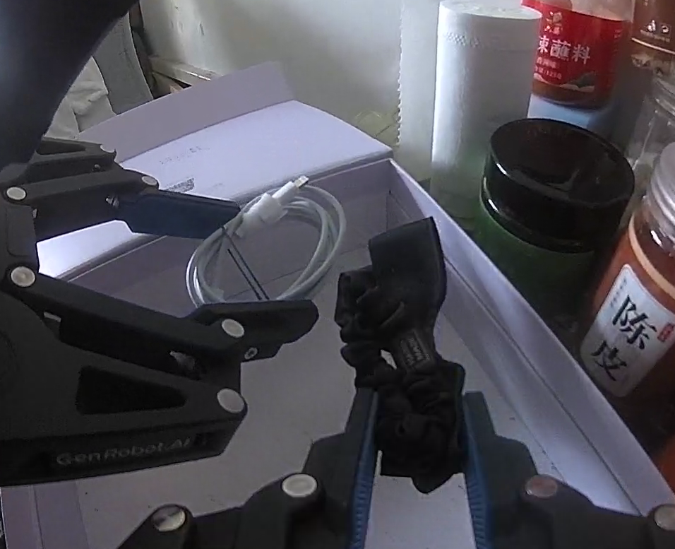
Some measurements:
how far away is the spot at (593, 56) from the spot at (491, 82)
I need it in inches.

3.2

How far off is the spot at (134, 436) from whoever took this picture in inches?

3.2

When you look at this photo, can you tell me which of the two, the spot at (335, 528) or the spot at (457, 510), is positioned farther away from the camera that took it?

spot at (457, 510)

What depth would a depth sensor at the camera report for the spot at (491, 82) in inches?

7.6

what is distance of the spot at (527, 397) to the camera
I need it in inches.

6.4

